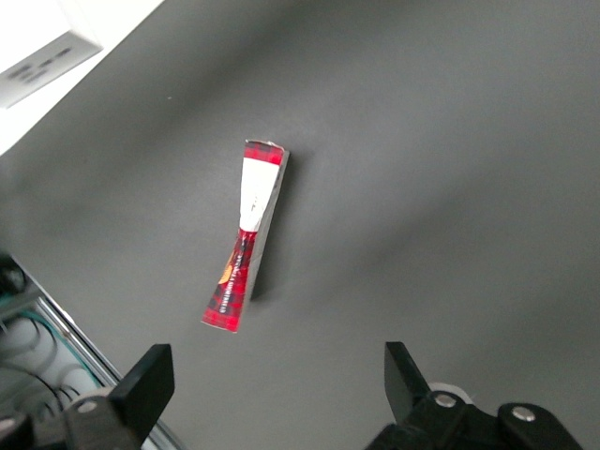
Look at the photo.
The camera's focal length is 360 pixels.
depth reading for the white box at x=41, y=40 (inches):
17.1
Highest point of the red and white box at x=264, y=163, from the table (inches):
4.2
